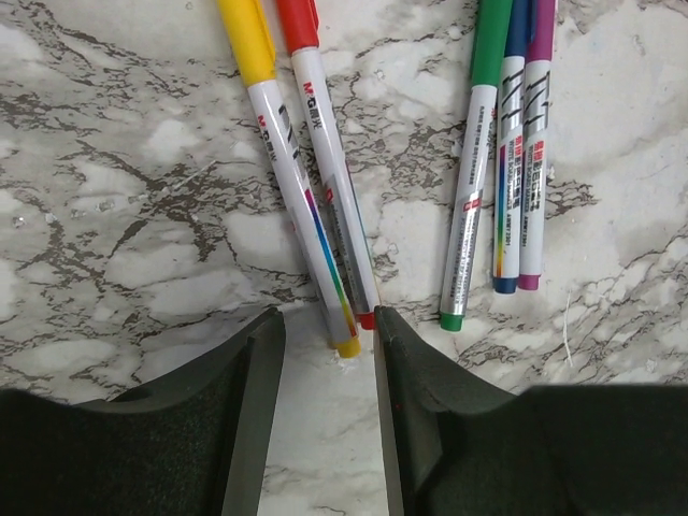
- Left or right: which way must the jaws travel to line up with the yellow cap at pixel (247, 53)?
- left
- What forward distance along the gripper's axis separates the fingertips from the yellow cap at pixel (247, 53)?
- 5.2 cm
